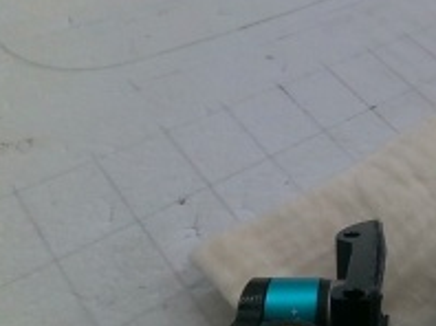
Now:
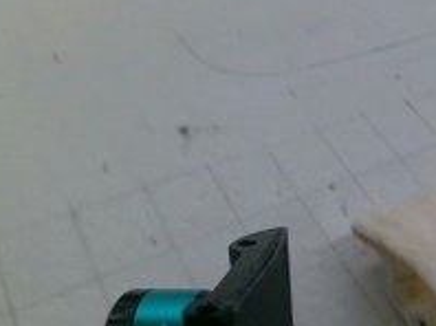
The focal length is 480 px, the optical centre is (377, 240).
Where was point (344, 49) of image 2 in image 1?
[204, 29]
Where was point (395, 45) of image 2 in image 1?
[267, 20]
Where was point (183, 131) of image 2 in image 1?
out of view
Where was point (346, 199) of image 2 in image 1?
[200, 214]
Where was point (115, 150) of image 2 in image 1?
out of view
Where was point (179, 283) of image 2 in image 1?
out of view
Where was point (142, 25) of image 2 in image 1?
out of view
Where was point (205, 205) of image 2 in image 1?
[8, 244]
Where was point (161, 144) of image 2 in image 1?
out of view
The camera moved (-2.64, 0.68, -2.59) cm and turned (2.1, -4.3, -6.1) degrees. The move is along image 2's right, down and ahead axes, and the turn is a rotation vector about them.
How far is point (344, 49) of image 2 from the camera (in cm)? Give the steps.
Same point in image 1: (204, 29)
Lens distortion: small
With the camera's turn undone = (204, 29) rotated by (-2.1, 4.3, 6.1) degrees = (267, 39)
Disparity in x = 267 - 344 = -77 px
Pixels from centre = 267 - 377 = -110 px
Depth = (focal length * move right - pixels from centre * move ahead) / disparity = (480 * (-2.64) - (-110) * (-2.59)) / (-77) = (-1267.2 - 284.9) / (-77) = -1552.1 / (-77) = 20.2 cm
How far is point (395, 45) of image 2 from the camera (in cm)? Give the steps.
Same point in image 1: (267, 20)
Lens distortion: small
With the camera's turn undone = (267, 20) rotated by (-2.1, 4.3, 6.1) degrees = (328, 35)
Disparity in x = 328 - 395 = -67 px
Pixels from centre = 328 - 377 = -49 px
Depth = (focal length * move right - pixels from centre * move ahead) / disparity = (480 * (-2.64) - (-49) * (-2.59)) / (-67) = (-1267.2 - 126.91) / (-67) = -1394.11 / (-67) = 20.8 cm
